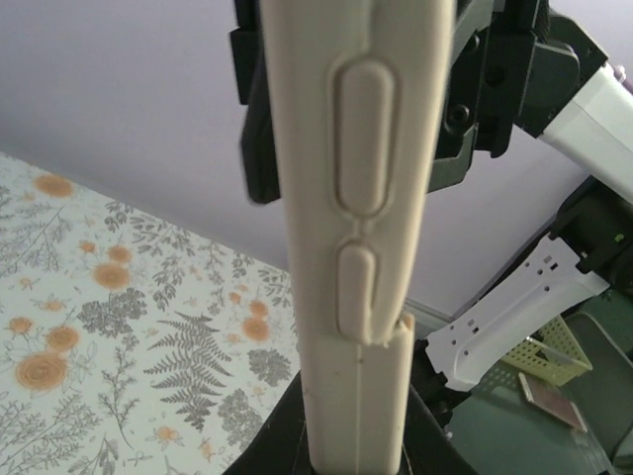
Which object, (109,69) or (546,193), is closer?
(109,69)

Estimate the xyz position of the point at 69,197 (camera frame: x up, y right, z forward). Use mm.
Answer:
(55, -339, 609)

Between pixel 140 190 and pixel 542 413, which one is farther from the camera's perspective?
pixel 542 413

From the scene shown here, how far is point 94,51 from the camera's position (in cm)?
59.4

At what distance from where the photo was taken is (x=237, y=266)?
0.683m

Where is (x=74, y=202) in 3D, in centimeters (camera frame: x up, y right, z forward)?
(4.8, -33.1, 60.7)

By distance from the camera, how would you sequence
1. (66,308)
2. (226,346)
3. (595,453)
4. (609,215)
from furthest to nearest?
(595,453)
(226,346)
(66,308)
(609,215)

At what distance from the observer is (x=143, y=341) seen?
1.644ft

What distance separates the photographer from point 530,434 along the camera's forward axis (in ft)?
2.394

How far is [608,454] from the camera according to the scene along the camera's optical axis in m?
0.903

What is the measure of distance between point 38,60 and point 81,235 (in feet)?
0.819

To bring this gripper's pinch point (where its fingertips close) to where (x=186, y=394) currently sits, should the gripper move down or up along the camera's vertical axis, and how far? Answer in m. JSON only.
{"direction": "down", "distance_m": 0.138}

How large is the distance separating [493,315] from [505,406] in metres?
0.421

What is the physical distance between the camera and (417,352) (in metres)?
0.499

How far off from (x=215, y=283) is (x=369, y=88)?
613 millimetres

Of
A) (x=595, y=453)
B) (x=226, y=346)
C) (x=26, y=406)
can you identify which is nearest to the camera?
(x=26, y=406)

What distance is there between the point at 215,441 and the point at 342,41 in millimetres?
489

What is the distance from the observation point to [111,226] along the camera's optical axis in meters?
0.608

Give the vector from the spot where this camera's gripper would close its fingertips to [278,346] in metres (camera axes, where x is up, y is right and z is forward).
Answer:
(-0.117, -0.060, 0.503)

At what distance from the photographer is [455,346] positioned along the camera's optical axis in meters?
0.461

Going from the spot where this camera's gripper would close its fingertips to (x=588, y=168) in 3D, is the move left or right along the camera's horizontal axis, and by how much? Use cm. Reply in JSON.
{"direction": "right", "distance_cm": 19.0}

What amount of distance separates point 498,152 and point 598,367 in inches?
39.15

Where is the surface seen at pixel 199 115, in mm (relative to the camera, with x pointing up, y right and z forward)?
(181, -173, 645)

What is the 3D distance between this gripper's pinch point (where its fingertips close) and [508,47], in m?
0.126

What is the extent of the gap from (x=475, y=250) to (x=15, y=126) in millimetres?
780

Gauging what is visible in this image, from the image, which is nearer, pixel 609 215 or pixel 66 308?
pixel 609 215

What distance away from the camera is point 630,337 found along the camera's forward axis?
10.071 feet
